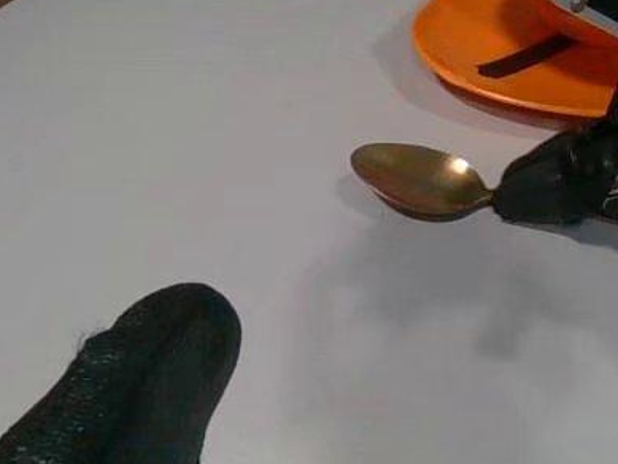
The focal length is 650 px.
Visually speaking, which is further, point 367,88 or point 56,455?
point 367,88

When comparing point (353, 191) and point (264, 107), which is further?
point (264, 107)

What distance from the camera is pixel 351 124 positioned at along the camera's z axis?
353 mm

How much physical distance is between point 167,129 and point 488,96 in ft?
0.628

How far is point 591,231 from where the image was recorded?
256 millimetres

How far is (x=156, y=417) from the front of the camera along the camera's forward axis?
0.244 feet

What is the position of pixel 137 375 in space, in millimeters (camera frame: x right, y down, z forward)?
(-19, 16, 74)

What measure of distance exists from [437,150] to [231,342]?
0.238 m

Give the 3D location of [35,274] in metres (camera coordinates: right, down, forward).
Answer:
(-0.135, 0.021, 0.341)

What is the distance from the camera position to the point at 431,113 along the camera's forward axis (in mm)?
340

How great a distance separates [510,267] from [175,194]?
0.183m

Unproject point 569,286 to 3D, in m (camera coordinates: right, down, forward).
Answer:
(0.102, 0.021, 0.242)

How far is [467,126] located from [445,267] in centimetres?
9.3

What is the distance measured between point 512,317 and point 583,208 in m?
0.049

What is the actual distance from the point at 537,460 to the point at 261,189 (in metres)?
0.192

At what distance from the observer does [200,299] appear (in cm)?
9.4

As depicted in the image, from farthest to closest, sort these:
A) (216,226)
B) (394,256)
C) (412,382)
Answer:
(216,226)
(394,256)
(412,382)

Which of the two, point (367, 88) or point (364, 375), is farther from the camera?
point (367, 88)

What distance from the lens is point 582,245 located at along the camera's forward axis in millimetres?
253

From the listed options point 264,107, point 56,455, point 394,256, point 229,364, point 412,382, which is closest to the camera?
point 56,455

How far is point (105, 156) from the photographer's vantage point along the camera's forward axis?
39.9 cm

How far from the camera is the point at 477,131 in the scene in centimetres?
31.9

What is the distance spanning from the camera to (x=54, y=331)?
30.8cm
